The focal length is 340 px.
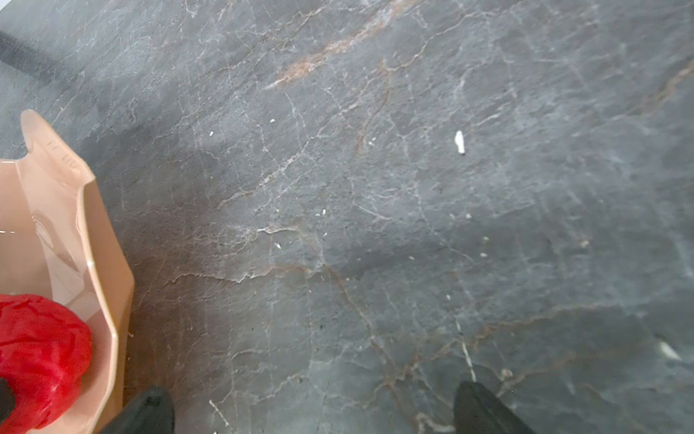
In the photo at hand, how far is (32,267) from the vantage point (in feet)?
0.713

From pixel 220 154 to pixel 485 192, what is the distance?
143 mm

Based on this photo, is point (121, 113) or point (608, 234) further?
point (121, 113)

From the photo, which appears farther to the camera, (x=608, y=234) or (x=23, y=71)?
(x=23, y=71)

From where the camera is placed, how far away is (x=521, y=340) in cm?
11.4

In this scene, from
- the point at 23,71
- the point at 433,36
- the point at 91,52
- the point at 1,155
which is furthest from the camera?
the point at 23,71

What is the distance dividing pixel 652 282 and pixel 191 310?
18.5cm

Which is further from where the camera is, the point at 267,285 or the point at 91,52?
the point at 91,52

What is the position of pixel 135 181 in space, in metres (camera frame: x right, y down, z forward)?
(-0.148, -0.024, 0.220)

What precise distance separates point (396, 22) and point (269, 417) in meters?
0.176

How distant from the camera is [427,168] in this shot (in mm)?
139

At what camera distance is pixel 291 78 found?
0.181m

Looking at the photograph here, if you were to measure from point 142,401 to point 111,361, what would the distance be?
5.1cm

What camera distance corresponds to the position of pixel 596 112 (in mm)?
120

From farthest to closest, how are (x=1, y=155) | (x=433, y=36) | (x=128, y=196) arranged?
(x=1, y=155) → (x=128, y=196) → (x=433, y=36)

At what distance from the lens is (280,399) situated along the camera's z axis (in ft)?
0.465

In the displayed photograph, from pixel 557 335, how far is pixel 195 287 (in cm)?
16.0

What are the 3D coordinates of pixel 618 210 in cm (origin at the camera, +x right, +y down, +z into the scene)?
(8.2, -0.2, 11.2)

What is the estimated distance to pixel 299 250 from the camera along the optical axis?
0.154m

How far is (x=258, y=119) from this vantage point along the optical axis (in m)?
0.185

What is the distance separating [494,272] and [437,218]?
0.087 ft

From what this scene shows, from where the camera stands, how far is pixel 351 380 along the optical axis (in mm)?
132

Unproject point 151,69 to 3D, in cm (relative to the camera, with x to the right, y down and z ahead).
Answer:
(-15.4, -10.8, 24.6)
